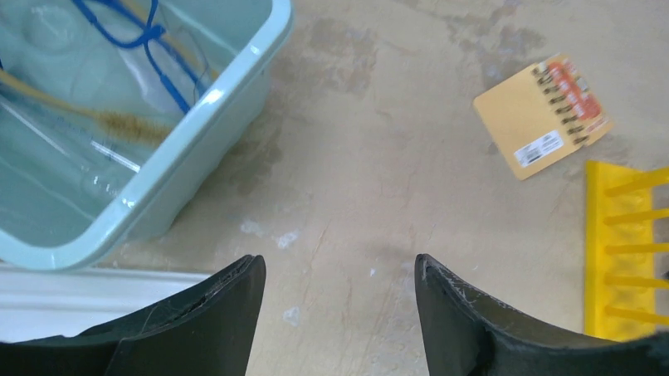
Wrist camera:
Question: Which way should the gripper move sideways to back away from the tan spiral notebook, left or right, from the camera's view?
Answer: left

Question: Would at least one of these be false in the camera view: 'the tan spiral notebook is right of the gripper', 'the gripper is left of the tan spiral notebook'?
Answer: no

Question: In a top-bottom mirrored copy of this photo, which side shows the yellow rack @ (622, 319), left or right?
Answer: right

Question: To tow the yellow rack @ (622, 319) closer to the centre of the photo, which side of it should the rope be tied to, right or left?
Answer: left

